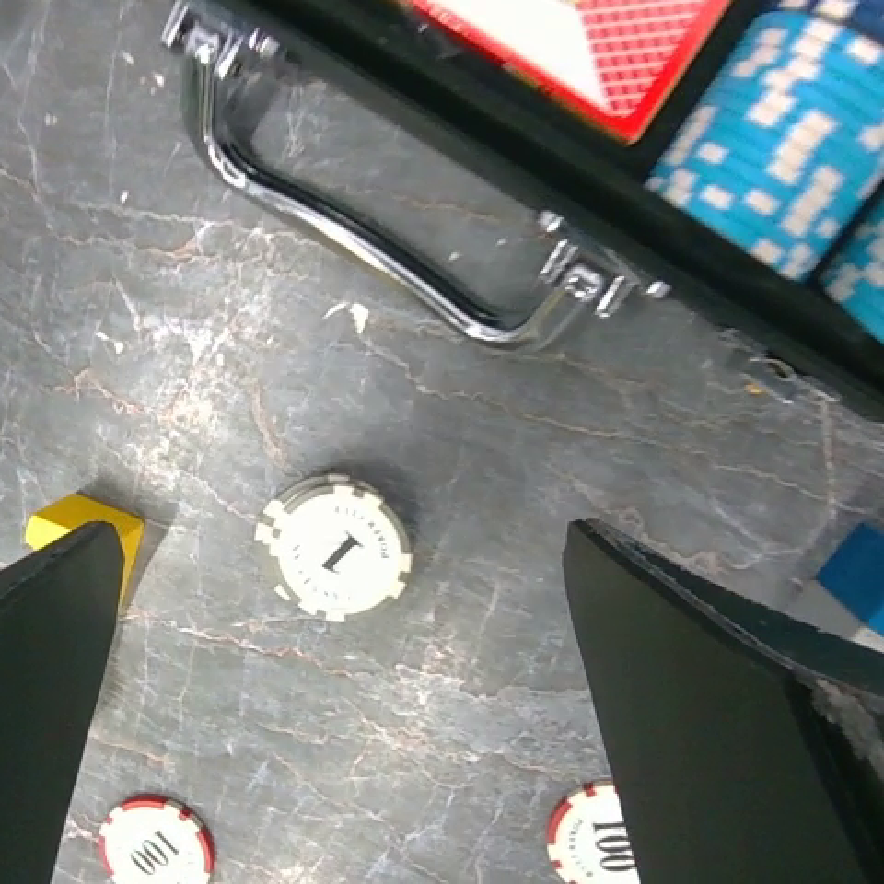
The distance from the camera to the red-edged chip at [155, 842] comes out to twenty-six centimetres.
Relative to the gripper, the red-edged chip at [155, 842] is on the left.
